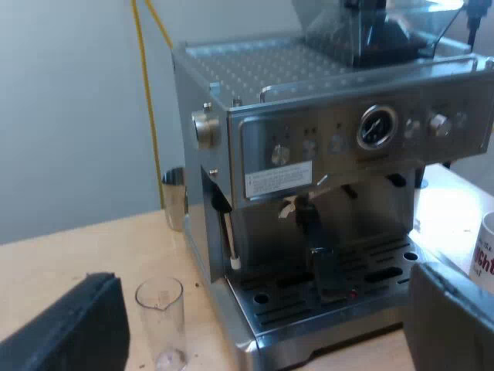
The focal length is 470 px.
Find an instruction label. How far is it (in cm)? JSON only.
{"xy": [282, 178], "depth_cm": 45.0}
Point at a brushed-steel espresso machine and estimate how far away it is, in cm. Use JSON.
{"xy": [311, 129], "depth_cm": 43.5}
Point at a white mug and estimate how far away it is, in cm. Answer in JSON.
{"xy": [482, 259], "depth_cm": 65.6}
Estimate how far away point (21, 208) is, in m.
1.07
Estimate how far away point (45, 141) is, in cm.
101.1
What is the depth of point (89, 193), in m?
1.09
